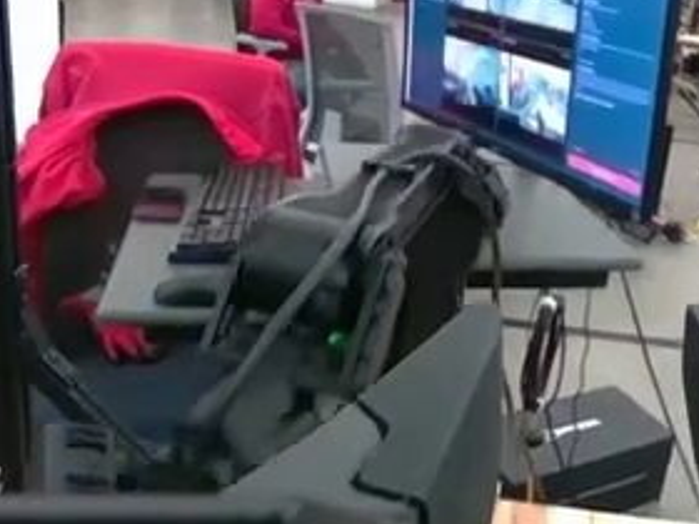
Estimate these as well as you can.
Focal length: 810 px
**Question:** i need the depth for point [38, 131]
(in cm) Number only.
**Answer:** 174.3

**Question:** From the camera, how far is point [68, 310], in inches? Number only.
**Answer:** 73.2

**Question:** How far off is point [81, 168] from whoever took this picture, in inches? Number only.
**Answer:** 67.9

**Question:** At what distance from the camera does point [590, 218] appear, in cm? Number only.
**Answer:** 138.6

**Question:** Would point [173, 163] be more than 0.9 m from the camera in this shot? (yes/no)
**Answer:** yes

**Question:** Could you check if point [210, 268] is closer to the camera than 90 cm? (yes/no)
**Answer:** no

